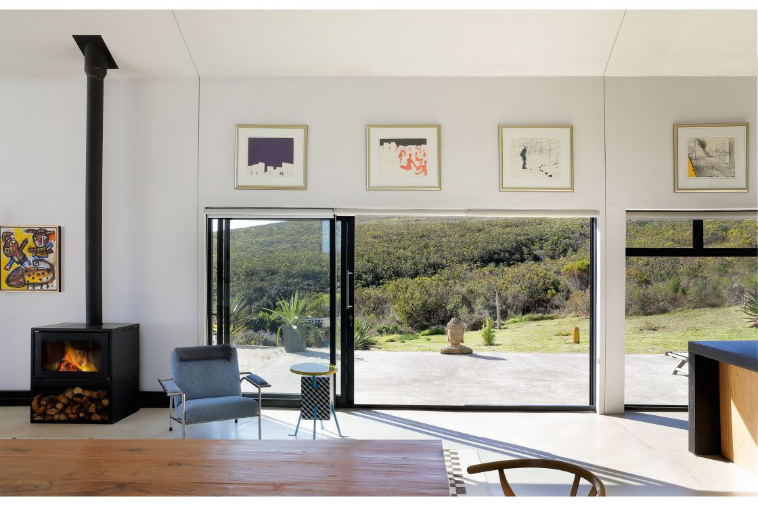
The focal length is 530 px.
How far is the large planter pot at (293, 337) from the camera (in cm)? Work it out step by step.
Opposite edges: (293, 325), (293, 353)
Real size ≈ 28.1 cm
Size in pixels = 353 - 325 = 28 px
Distance = focal length · real size / size in pixels = 530 · 28.1 / 28 = 531.9 cm
